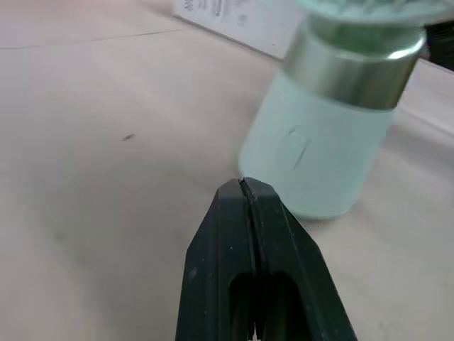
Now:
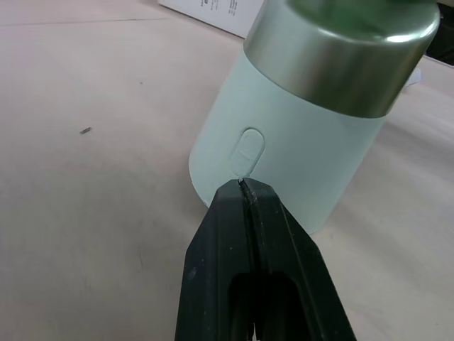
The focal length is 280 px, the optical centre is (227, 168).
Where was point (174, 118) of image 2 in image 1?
[198, 126]
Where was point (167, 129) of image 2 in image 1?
[192, 135]
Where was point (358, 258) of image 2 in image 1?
[347, 238]
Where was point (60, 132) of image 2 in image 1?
[109, 138]
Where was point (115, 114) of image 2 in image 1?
[150, 122]
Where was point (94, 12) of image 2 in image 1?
[119, 26]
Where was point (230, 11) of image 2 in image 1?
[239, 23]
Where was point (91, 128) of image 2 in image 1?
[133, 135]
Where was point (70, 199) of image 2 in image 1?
[127, 192]
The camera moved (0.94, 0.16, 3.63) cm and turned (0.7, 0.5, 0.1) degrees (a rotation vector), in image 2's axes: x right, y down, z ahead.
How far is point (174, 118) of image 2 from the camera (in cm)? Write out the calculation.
Match in image 1: (198, 126)
Lens distortion: small
Corrected for the turn = (198, 126) rotated by (-0.7, -0.5, -0.1) degrees = (196, 130)
Shift in x = 196 - 174 = 22 px
Pixels from centre = 196 - 227 = -31 px
Depth = (focal length * move right - pixels from centre * move ahead) / shift = (280 * 0.94 - (-31) * 3.63) / 22 = (263.2 - (-112.53)) / 22 = 375.73 / 22 = 17.1 cm
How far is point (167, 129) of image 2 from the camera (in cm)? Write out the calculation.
Match in image 1: (192, 135)
Lens distortion: small
Corrected for the turn = (192, 135) rotated by (-0.7, -0.5, -0.1) degrees = (190, 138)
Shift in x = 190 - 167 = 23 px
Pixels from centre = 190 - 227 = -37 px
Depth = (focal length * move right - pixels from centre * move ahead) / shift = (280 * 0.94 - (-37) * 3.63) / 23 = (263.2 - (-134.31)) / 23 = 397.51 / 23 = 17.3 cm
